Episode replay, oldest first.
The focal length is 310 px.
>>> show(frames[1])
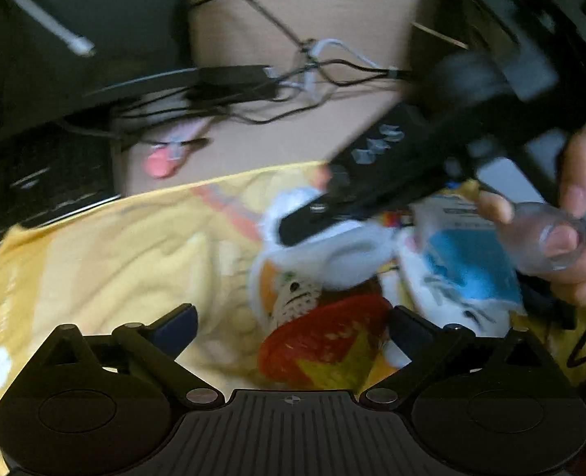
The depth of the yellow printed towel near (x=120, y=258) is 23.1 centimeters.
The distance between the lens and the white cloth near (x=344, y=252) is 18.0 centimeters.
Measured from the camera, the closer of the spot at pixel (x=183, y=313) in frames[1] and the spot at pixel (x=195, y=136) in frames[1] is the spot at pixel (x=183, y=313) in frames[1].
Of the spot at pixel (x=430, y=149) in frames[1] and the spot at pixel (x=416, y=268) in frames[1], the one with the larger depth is the spot at pixel (x=416, y=268) in frames[1].
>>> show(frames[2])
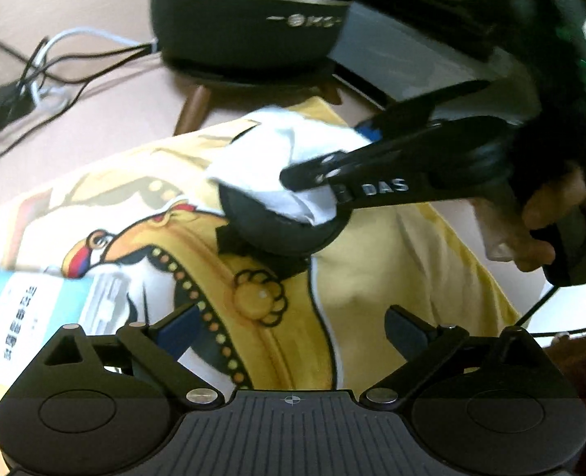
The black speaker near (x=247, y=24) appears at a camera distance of 19.1 centimeters.
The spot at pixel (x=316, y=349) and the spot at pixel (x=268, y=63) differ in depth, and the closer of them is the spot at pixel (x=316, y=349).
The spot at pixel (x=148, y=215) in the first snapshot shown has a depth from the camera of 26.3 centimeters.
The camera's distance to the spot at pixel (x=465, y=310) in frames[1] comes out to 21.2 centimeters.
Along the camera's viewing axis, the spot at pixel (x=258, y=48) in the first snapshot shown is 39.4 centimeters out.
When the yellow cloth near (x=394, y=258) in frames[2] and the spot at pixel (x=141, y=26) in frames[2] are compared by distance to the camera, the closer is the yellow cloth near (x=394, y=258) in frames[2].
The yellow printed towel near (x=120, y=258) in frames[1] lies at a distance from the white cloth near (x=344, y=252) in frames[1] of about 18.5 centimeters.
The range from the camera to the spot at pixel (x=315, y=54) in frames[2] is 24.2 centimeters.
